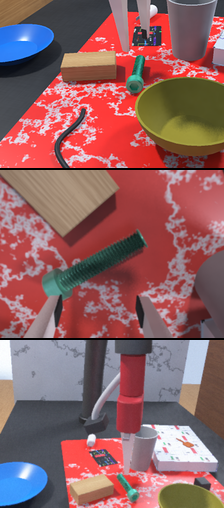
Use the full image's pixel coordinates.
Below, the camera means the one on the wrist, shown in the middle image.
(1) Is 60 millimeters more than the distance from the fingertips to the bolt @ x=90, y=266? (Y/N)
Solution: Y
